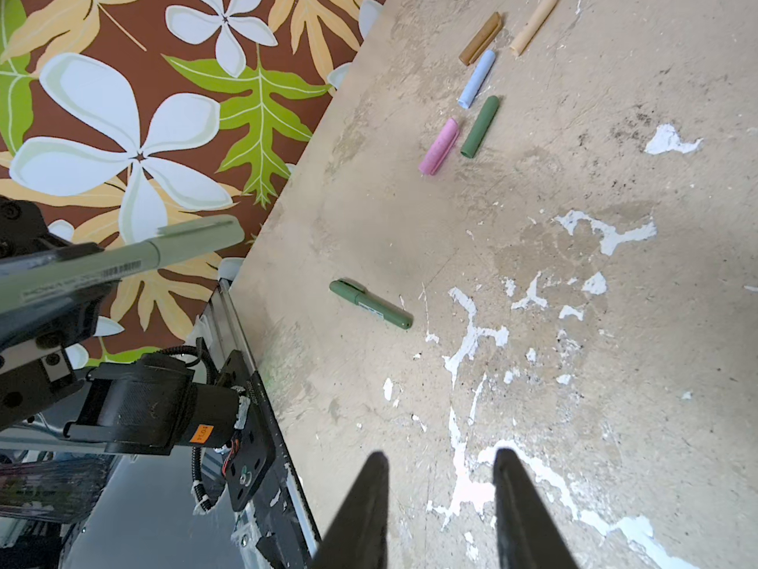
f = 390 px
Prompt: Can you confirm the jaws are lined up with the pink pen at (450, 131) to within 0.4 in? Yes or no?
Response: no

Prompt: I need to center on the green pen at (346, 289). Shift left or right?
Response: left

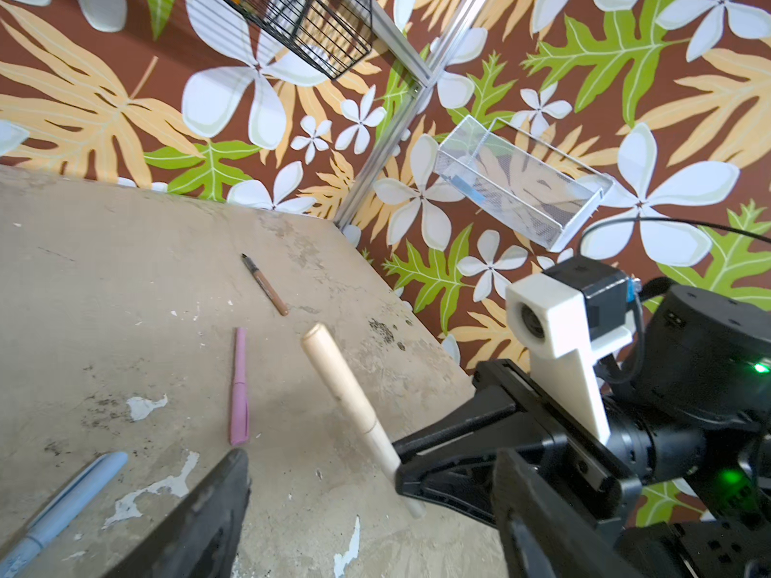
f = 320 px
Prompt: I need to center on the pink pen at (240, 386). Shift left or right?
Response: left

